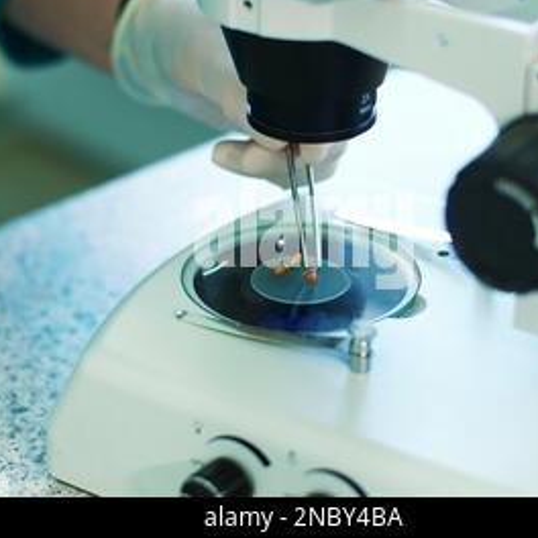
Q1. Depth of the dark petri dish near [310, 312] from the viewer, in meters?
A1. 0.800 m, roughly.

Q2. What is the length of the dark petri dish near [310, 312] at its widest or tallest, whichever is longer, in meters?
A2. 0.085 m end to end.

